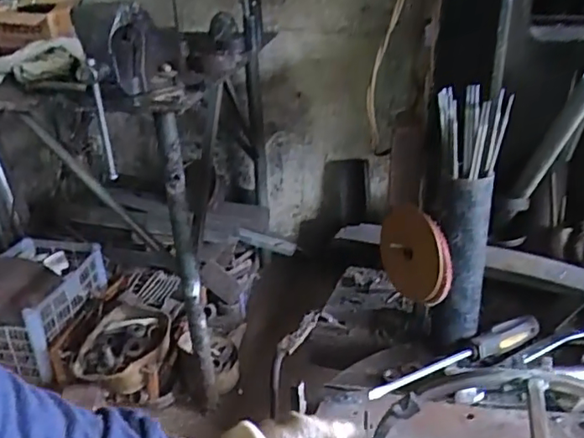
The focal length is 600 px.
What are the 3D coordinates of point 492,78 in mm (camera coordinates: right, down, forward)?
(261, -183, 776)

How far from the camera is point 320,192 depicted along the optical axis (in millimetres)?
2386

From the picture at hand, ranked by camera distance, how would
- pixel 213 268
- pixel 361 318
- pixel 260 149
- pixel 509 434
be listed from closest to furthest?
pixel 509 434 < pixel 361 318 < pixel 213 268 < pixel 260 149

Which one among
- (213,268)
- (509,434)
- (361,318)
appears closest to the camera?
(509,434)

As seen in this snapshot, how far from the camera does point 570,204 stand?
793mm

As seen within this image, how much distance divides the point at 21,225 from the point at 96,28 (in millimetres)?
1468

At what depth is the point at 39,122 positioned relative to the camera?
1.35 metres

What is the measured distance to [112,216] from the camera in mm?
2194

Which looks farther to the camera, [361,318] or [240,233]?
[240,233]

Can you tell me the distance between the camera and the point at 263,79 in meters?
2.39

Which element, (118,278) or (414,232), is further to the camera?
(118,278)

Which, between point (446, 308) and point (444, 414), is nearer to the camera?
point (444, 414)

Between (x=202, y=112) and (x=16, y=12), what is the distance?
0.66 m

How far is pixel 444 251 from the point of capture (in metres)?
0.62

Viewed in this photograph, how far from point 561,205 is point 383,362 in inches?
13.45

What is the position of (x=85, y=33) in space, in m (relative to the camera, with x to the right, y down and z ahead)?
(-0.397, -0.357, 1.144)

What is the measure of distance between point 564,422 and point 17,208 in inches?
88.46

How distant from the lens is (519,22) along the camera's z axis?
2.804ft

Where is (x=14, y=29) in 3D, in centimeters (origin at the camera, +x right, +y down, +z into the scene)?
(-75.5, -51.5, 162.3)

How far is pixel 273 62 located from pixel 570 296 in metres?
1.80

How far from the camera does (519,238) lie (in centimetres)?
80.9

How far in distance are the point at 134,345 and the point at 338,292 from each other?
100.1 cm

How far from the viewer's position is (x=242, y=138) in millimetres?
2258
